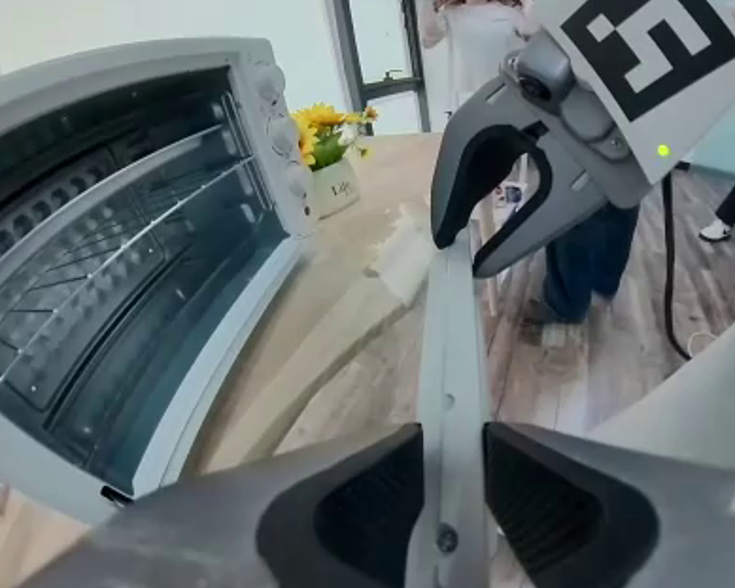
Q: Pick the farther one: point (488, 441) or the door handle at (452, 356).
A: The door handle at (452, 356)
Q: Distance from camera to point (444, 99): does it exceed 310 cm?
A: Nope
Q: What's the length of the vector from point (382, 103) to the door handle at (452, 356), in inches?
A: 84.6 in
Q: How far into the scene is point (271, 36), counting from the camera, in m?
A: 1.095 m
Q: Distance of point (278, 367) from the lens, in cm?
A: 26.2 cm
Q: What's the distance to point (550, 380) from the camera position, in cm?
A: 85.0 cm
